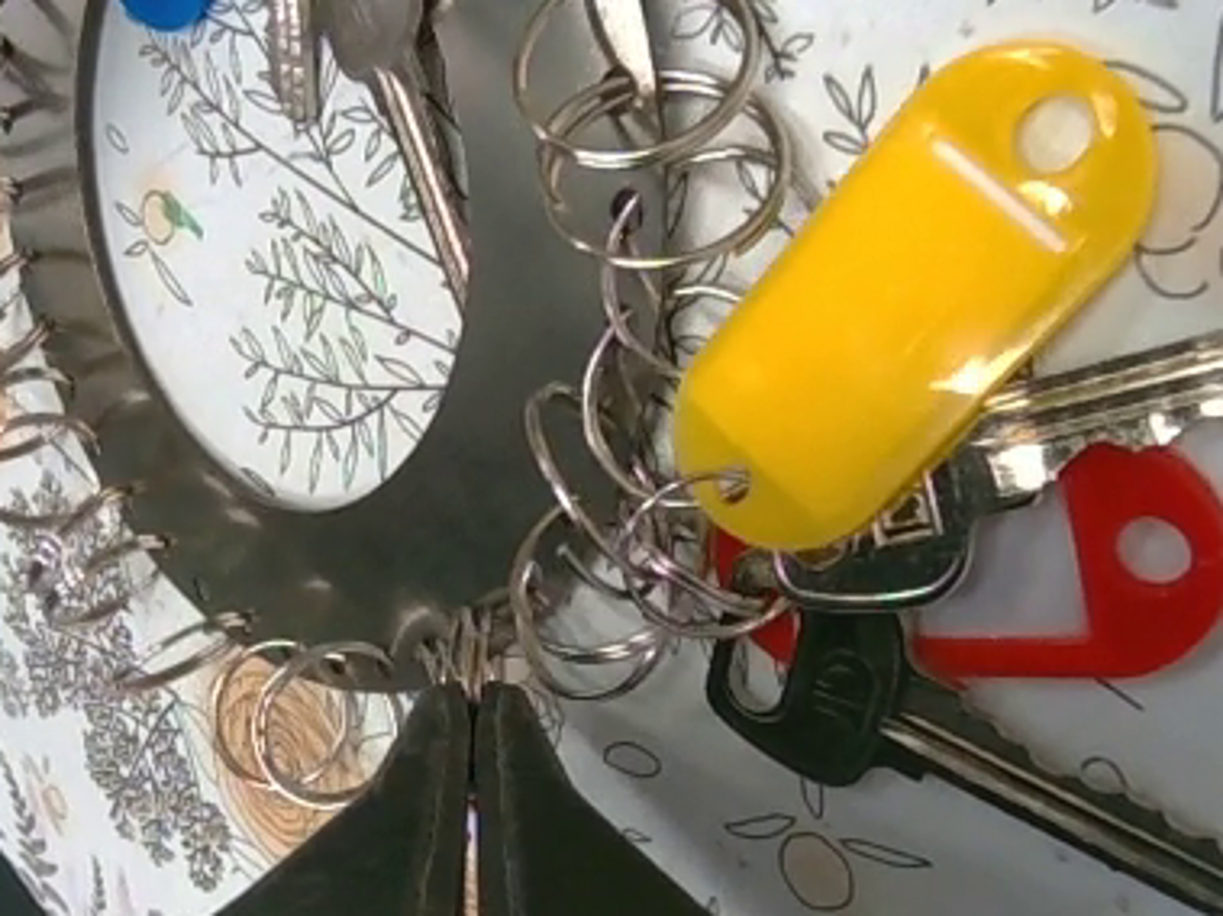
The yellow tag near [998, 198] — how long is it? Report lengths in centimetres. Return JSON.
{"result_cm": 4.9}
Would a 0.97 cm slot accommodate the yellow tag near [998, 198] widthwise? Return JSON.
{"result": false}
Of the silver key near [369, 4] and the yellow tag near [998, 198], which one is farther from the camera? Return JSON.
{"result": "silver key"}
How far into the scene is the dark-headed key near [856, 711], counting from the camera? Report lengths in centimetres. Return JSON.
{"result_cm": 12.5}
